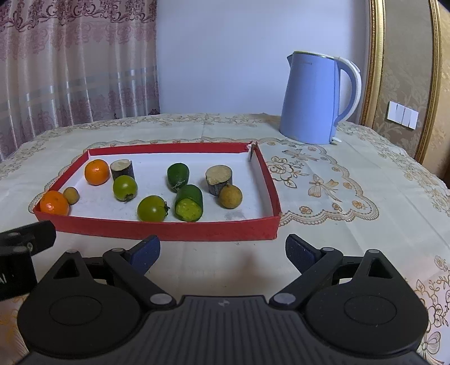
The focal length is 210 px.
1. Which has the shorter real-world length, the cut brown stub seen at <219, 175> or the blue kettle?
cut brown stub
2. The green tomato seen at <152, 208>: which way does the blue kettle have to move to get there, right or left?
left
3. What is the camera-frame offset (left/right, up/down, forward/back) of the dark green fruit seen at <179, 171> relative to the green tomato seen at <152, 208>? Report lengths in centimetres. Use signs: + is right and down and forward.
1.7, -4.5, 6.3
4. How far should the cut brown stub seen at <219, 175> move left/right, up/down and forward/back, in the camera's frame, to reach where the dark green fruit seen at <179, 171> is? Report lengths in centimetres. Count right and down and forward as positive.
-5.6, -0.6, 1.2
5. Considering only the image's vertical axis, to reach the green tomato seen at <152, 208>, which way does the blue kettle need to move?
down
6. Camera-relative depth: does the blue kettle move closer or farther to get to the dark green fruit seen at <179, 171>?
closer
